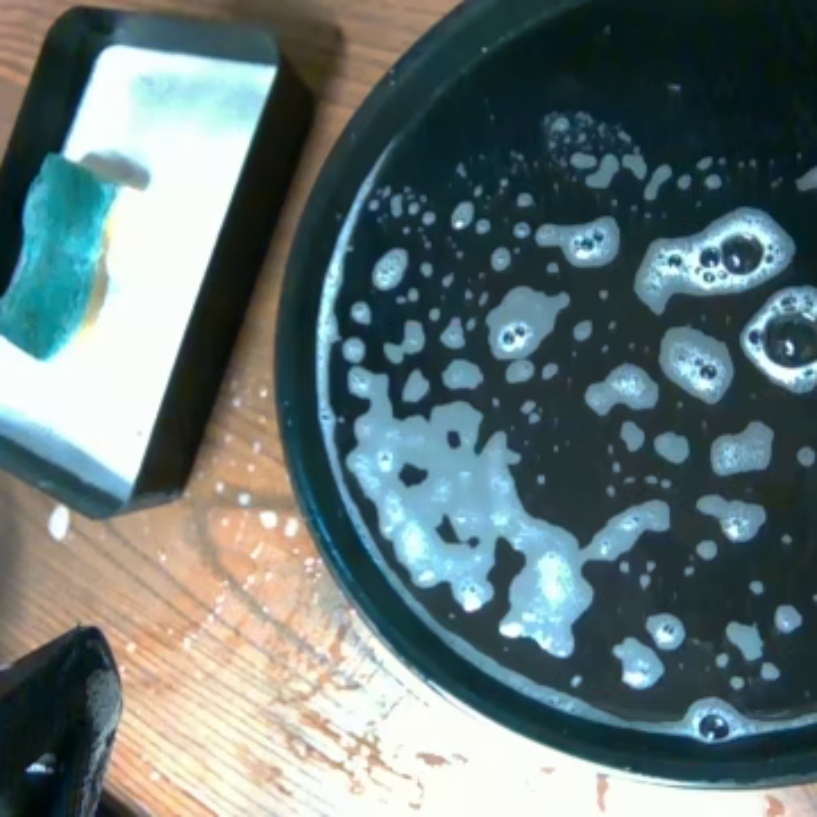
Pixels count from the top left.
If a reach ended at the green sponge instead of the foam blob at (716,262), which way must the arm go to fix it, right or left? right
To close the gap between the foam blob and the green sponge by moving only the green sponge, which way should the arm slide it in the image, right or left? right
